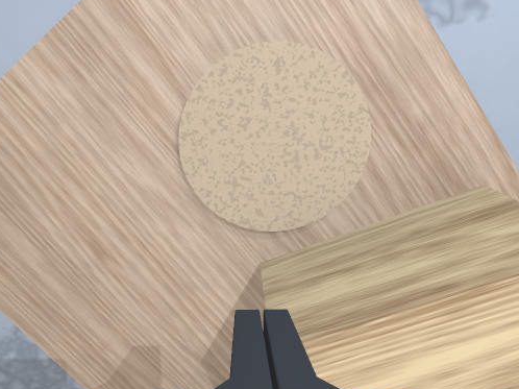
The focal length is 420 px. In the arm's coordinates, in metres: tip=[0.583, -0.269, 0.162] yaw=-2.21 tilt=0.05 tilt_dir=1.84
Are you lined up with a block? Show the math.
Block: at (427, 302)
Where the gripper would land: (247, 204)
Error right in the image ≈ 0.065 m
Error up in the image ≈ -0.014 m
Image right, in the arm's axes = (cos(yaw), sin(yaw)) = (cos(-2.21), sin(-2.21)) = (-0.597, -0.803)
Image up, in the arm's axes = (-sin(yaw), cos(yaw)) = (0.803, -0.597)
Move = error right × image right + error up × image up = 0.065 × (-0.597, -0.803) + (-0.014) × (0.803, -0.597) = (-0.050, -0.044) m
Target = tip + move = (0.583, -0.269) + (-0.050, -0.044) = (0.533, -0.313) m
Distance to move = √((-0.050)² + (-0.044)²) = 0.067 m
Lined up (within 0.02 m)? 0.067 ≥ 0.02, so no
